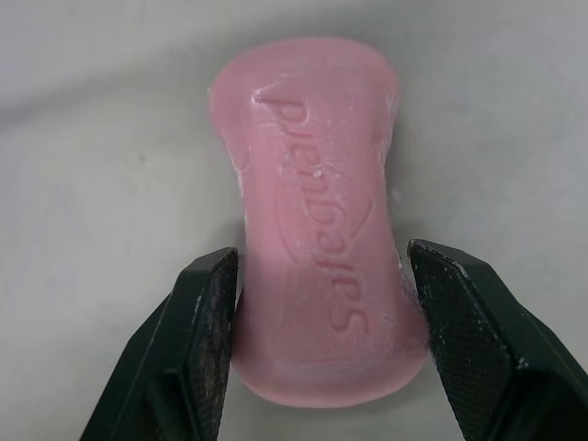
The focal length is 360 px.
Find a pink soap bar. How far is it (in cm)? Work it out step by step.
Pixel: (332, 326)
Endpoints: (302, 39), (335, 406)
Span in pixels = √((335 − 302)² + (406 − 39)²) = 368 px
Real span ≈ 8.9 cm
Distance = focal length × real span / span in pixels = 360 × 8.9 / 368 = 8.7 cm
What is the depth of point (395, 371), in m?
0.082
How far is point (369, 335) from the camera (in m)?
0.080
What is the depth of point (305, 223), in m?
0.084
